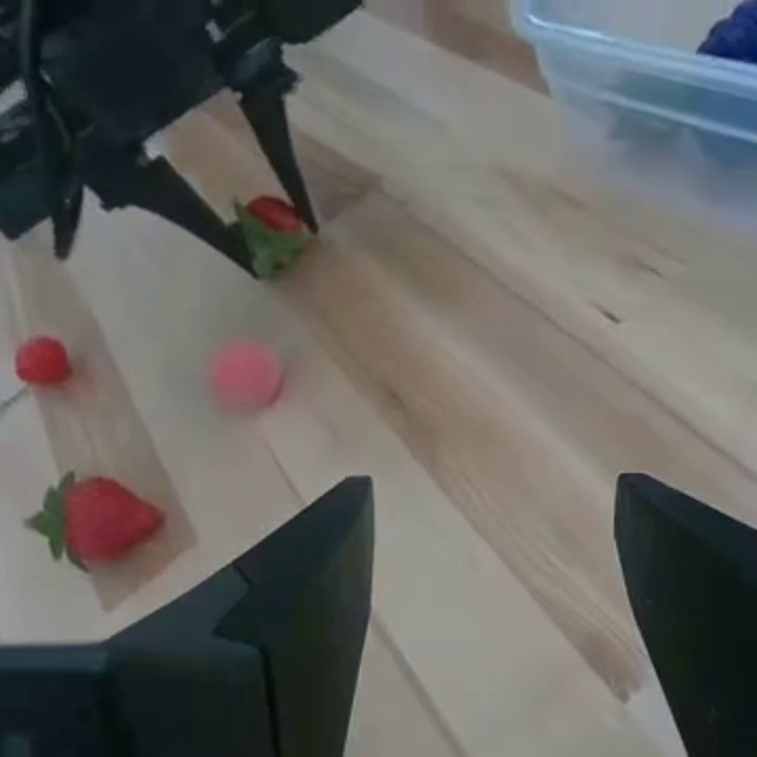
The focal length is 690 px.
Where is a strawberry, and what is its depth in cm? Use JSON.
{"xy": [95, 522], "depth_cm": 26.7}
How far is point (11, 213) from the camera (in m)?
0.280
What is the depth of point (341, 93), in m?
0.434
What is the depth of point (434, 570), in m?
0.234
